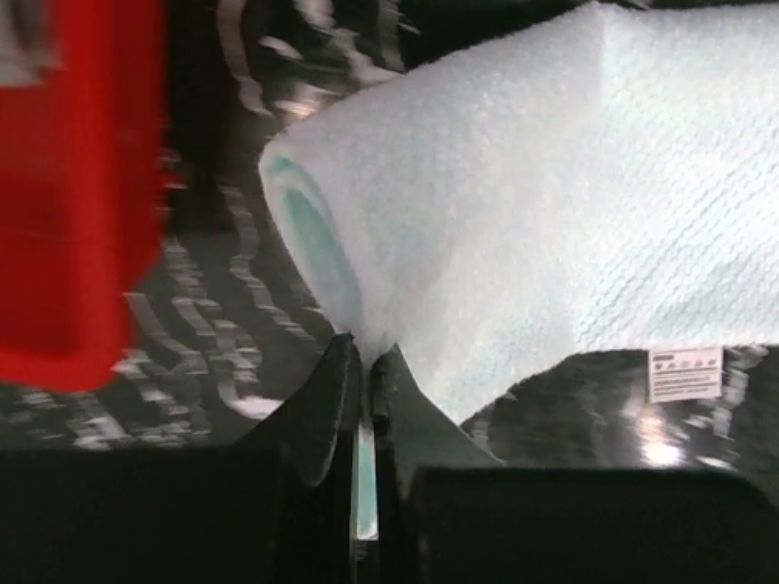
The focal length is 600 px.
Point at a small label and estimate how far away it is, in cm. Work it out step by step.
Location: (685, 373)
Opposite edges: (647, 376), (721, 374)
Apparent size = √((721 - 647)² + (376 - 374)²) = 74 px
Actual size ≈ 3.3 cm
Distance = focal length · actual size / apparent size = 600 · 3.3 / 74 = 26.8 cm
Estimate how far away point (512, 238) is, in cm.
18.4
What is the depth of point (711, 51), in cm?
19.2
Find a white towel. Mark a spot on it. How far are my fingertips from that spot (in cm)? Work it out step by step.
Where the fingertips would meet: at (370, 352), depth ≈ 14.9 cm
White towel: at (623, 207), depth ≈ 20.6 cm
Forward = object depth - fingertip depth = 20.6 - 14.9 = 5.7 cm
Right of the fingertips ≈ 8.6 cm
Down from the fingertips ≈ -4.2 cm
Total distance = √(forward² + right² + down²) = √(5.7² + 8.6² + (-4.2)²) = 11.1 cm
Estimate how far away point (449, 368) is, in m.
0.172
